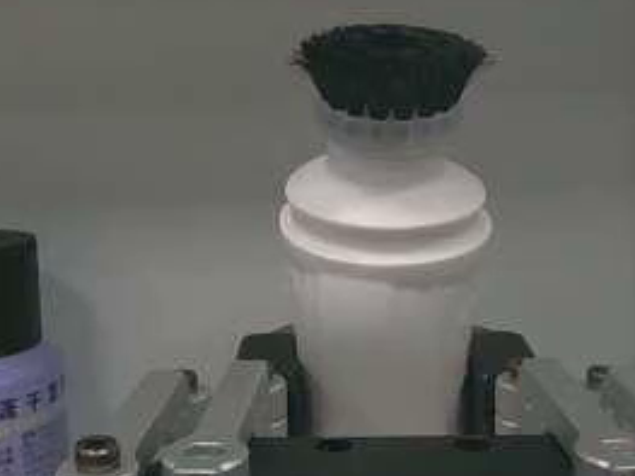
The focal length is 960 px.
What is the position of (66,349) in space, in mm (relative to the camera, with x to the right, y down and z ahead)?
(-70, 30, 270)

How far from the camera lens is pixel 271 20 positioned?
258 millimetres

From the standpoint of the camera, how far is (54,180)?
10.37 inches

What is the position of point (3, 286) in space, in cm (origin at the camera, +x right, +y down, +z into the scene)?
(-7.4, 1.1, 22.8)

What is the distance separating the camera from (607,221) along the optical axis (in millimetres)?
268

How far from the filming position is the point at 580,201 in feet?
0.880

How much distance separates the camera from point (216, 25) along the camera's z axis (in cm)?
25.8

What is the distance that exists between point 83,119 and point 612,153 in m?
0.148

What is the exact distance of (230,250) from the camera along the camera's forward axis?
268 millimetres

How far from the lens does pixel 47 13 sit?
0.256 meters

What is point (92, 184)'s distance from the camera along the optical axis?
0.866 feet

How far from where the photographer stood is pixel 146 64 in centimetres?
25.9

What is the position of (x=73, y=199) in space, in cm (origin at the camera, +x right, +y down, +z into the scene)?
(-6.7, -1.1, 26.4)
